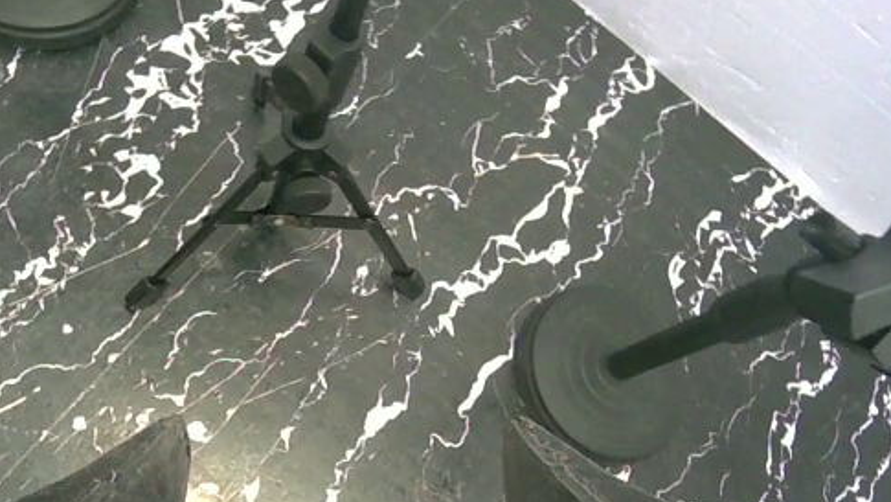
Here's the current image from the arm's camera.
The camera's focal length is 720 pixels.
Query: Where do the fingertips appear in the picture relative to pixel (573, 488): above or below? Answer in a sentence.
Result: In the picture, the fingertips are above pixel (573, 488).
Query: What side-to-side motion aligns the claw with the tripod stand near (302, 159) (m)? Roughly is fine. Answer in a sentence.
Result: I'd say 0.02 metres to the left.
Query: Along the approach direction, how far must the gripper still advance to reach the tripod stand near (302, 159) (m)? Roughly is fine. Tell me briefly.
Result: Something like 0.19 metres.
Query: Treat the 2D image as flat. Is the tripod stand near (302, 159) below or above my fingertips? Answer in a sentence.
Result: The tripod stand near (302, 159) appears above the fingertips in the 2D image.
